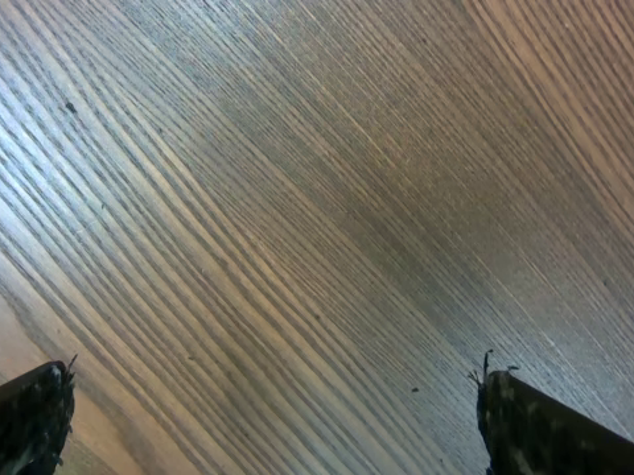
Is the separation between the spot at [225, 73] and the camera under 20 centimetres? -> Yes
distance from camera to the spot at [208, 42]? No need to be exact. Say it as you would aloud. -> Seventeen centimetres
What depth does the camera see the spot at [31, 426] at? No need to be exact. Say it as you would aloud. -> Eight centimetres
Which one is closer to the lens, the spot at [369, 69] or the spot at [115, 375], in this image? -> The spot at [369, 69]
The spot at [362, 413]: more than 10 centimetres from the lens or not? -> Yes
